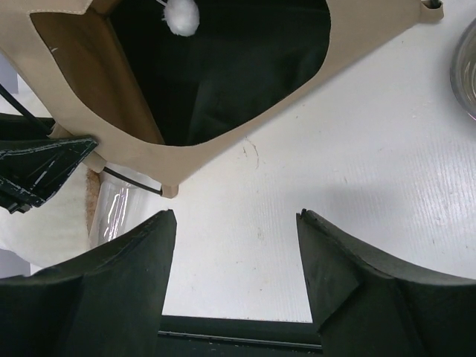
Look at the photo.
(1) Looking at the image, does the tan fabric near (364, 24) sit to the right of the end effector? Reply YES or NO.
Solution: YES
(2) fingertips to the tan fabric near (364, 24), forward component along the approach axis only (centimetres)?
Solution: roughly 24.0 centimetres
